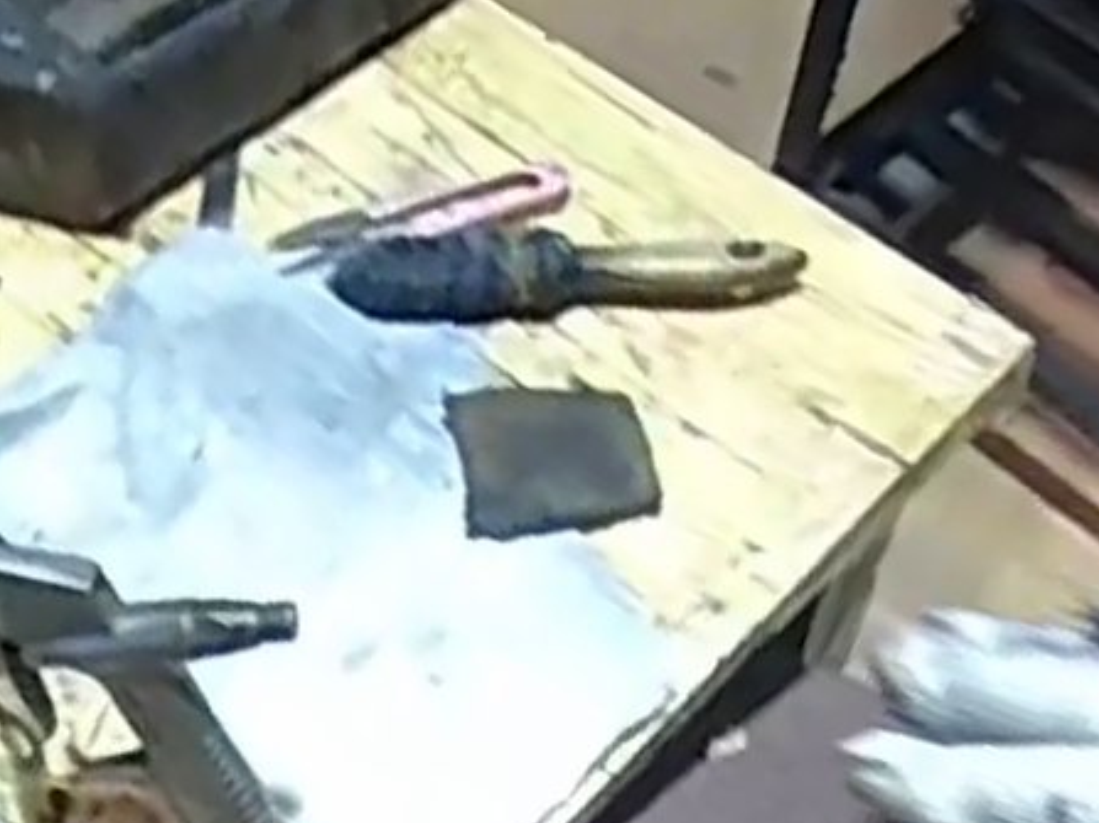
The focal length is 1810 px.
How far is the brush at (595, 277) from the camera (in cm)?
59.8
